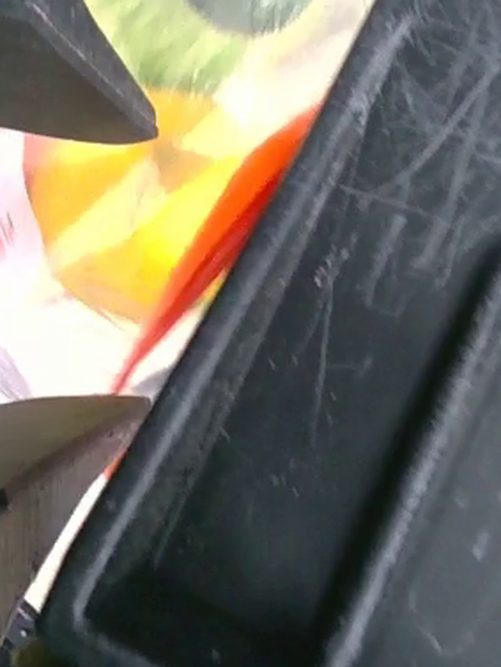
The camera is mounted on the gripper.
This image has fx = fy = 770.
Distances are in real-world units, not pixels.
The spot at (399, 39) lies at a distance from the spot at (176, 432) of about five centimetres.
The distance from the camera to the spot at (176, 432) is seven centimetres.
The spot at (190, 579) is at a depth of seven centimetres.
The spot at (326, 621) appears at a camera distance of seven centimetres.
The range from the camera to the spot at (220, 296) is seven centimetres.
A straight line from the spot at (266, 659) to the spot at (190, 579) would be one centimetre long.
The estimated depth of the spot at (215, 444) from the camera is seven centimetres.
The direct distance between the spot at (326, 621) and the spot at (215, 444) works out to two centimetres.
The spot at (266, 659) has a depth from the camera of seven centimetres.
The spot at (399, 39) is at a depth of eight centimetres.
